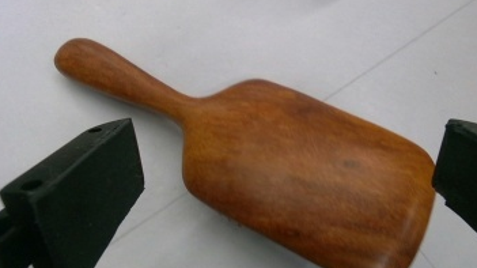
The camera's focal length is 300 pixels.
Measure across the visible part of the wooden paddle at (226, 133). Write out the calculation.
True span ≈ 23.3 cm
Endpoints: (58, 50), (423, 232)
Apparent span = √((423 - 58)² + (232 - 50)²) = 408 px
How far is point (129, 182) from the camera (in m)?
0.084
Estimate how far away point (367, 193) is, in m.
0.142
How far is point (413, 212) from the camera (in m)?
0.139
